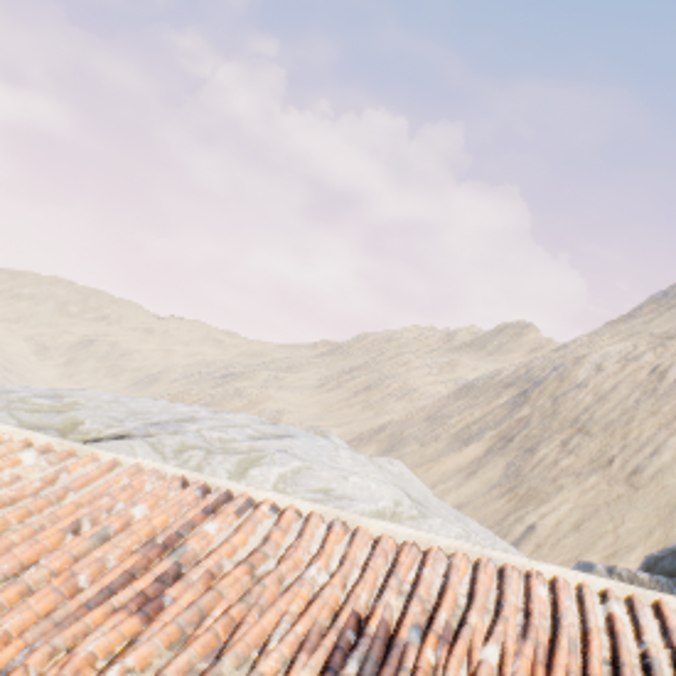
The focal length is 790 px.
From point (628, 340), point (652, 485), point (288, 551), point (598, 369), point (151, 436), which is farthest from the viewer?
point (628, 340)

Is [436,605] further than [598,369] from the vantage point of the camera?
No

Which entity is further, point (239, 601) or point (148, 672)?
point (239, 601)

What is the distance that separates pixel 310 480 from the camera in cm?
1797

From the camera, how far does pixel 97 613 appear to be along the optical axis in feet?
13.5

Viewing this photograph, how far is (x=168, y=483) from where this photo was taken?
608 centimetres

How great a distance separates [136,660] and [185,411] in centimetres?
1788

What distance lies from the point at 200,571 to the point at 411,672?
1.42m

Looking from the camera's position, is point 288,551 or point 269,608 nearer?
point 269,608

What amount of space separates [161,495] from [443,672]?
8.43ft

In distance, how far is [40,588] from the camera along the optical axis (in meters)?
4.30

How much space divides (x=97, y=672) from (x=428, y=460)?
52664mm

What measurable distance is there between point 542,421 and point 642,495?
14.7 meters

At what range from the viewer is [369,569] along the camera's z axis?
205 inches

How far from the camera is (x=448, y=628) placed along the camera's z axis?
464 centimetres

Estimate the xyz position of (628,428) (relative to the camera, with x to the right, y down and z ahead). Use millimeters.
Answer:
(17602, 5575, 45745)

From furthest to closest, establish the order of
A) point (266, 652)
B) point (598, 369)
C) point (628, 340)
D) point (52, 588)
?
point (628, 340)
point (598, 369)
point (52, 588)
point (266, 652)

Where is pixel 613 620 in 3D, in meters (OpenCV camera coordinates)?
(1.84, 1.88, 5.06)

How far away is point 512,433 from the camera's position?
53262mm

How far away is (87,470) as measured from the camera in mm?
6172

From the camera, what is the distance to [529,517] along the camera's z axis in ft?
129

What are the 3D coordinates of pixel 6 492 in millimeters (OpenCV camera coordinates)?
(-2140, 1029, 5416)

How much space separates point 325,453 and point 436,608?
1621 cm
